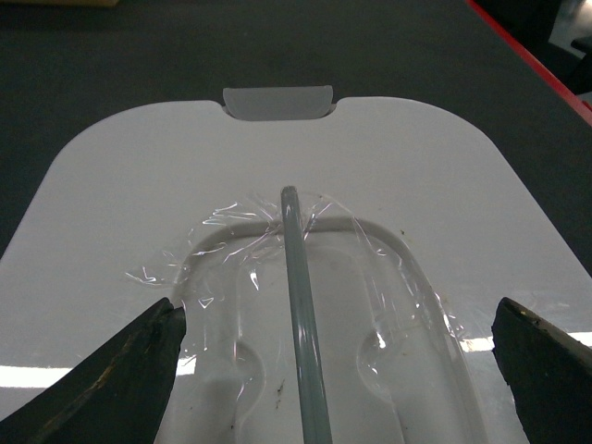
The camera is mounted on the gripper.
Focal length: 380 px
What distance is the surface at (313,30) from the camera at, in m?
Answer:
0.745 meters
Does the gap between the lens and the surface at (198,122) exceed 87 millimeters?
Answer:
yep
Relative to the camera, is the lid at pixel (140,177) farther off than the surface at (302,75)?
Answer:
nope
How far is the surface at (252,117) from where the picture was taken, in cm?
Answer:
20.9 centimeters
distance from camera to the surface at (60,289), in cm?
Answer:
13.6 centimeters
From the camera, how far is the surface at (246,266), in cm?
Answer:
14.7 centimeters
